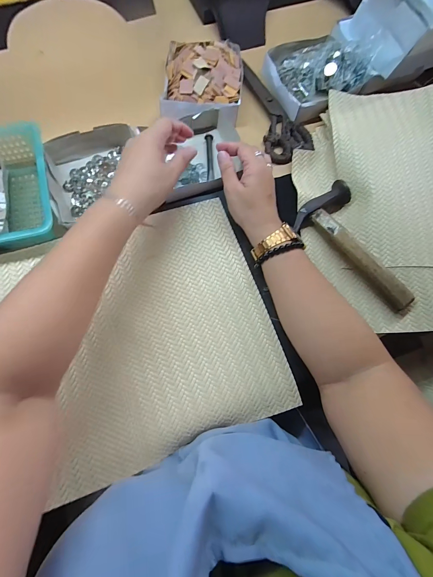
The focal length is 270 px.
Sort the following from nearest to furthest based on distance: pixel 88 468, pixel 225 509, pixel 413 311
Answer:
pixel 225 509 < pixel 88 468 < pixel 413 311

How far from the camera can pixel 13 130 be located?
0.38 meters

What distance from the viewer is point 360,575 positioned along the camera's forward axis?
136 millimetres

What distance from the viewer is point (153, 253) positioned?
1.228ft

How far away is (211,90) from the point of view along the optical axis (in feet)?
1.41

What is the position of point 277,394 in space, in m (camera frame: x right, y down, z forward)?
(0.078, 0.133, 0.342)

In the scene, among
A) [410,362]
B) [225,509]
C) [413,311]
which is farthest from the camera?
[410,362]

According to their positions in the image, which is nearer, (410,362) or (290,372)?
(290,372)

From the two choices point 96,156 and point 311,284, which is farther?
point 96,156

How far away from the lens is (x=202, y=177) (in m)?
0.44

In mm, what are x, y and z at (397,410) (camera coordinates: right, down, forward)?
(166, 112, 248)

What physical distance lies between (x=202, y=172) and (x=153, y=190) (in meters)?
0.17

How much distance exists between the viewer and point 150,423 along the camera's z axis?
31.8 centimetres

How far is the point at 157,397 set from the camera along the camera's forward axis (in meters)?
0.33

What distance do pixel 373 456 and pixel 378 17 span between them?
0.62 m

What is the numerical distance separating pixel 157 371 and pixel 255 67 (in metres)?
0.56

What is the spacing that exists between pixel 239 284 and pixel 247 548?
0.27 metres

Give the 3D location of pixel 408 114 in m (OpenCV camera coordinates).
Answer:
(0.309, -0.280, 0.435)

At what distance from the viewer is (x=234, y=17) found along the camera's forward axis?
0.50 metres

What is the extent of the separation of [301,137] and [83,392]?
500 millimetres

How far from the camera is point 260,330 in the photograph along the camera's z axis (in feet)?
1.18

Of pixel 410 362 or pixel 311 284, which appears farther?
pixel 410 362

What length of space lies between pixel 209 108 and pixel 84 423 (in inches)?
18.80
